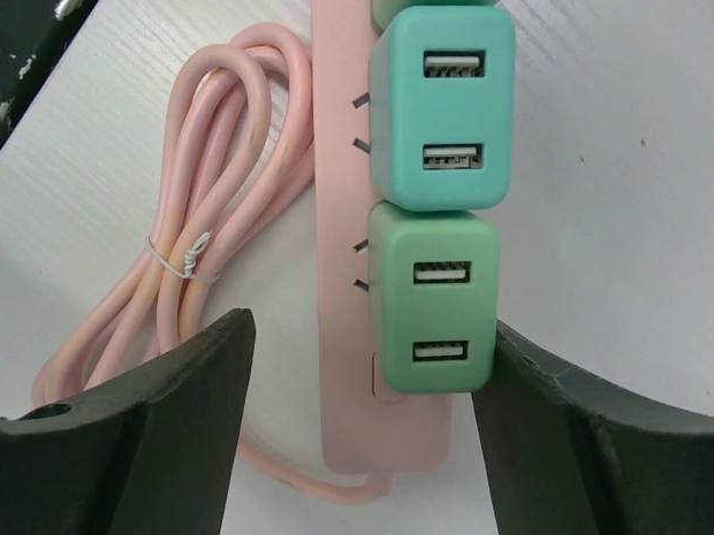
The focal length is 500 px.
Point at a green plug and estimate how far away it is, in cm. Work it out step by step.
Location: (434, 299)
Edge pixels: (434, 213), (434, 394)
Size in pixels = 394 − 213 = 181 px
Physical size ≈ 4.1 cm
Distance = focal length × physical size ÷ size in pixels = 500 × 4.1 ÷ 181 = 11.3 cm
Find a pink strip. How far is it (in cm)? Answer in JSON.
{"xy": [341, 373], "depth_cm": 14.9}
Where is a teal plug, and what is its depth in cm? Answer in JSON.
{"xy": [443, 109], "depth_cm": 9.9}
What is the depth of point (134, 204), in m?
0.187
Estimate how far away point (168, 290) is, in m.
0.172
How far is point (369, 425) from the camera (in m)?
0.152
